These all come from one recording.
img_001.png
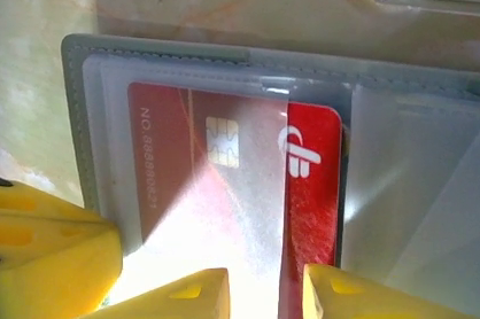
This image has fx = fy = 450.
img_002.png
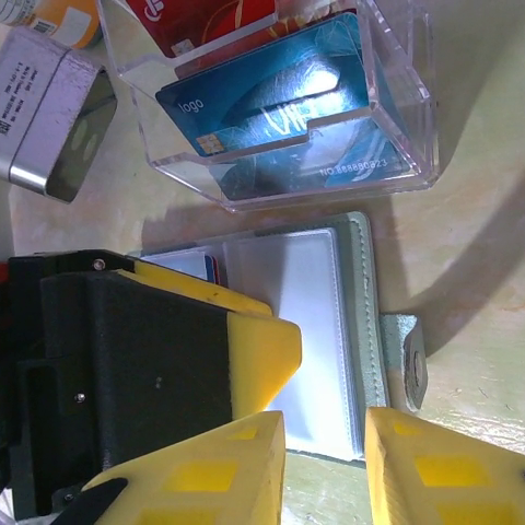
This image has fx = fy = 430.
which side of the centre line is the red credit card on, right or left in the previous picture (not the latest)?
right

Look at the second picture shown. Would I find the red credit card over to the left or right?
left

